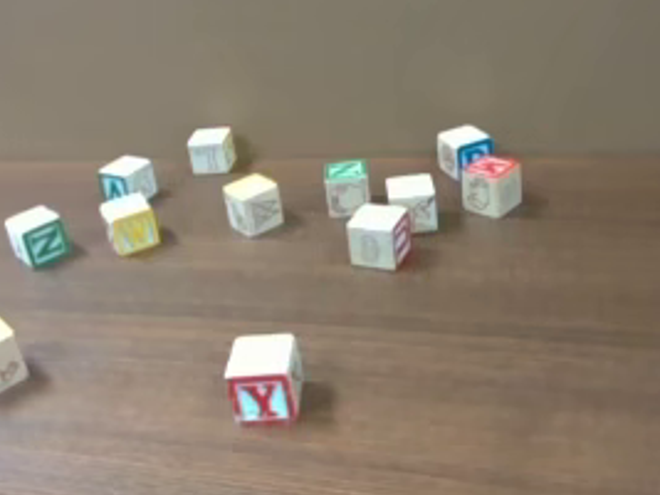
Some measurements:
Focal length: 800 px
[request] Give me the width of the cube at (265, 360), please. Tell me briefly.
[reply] Best guess: 0.036m.
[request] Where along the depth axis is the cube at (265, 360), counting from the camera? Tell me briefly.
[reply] About 0.382m.
